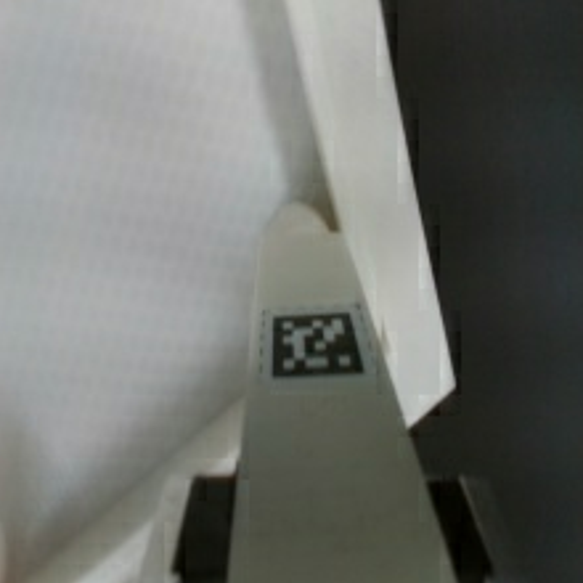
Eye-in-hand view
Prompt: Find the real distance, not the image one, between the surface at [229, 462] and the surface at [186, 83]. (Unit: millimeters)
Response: 84

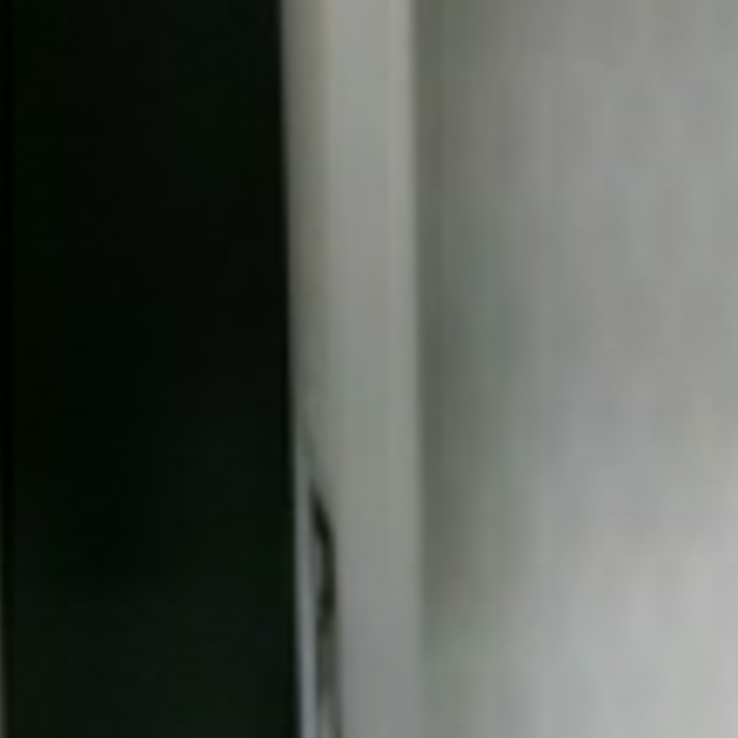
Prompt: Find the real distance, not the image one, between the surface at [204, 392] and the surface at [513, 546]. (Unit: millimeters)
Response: 34

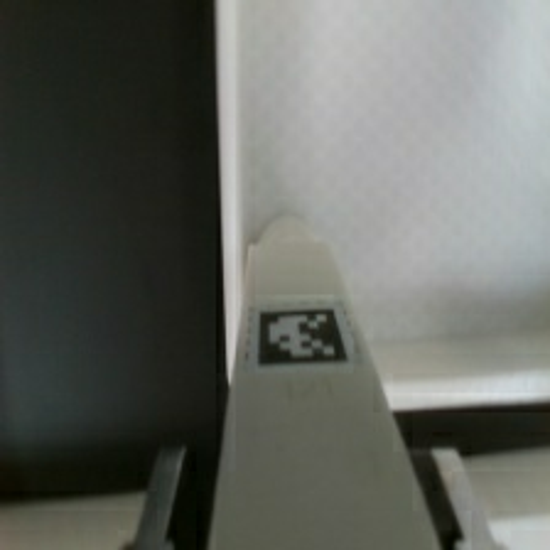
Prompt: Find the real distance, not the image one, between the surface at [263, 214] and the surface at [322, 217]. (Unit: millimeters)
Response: 26

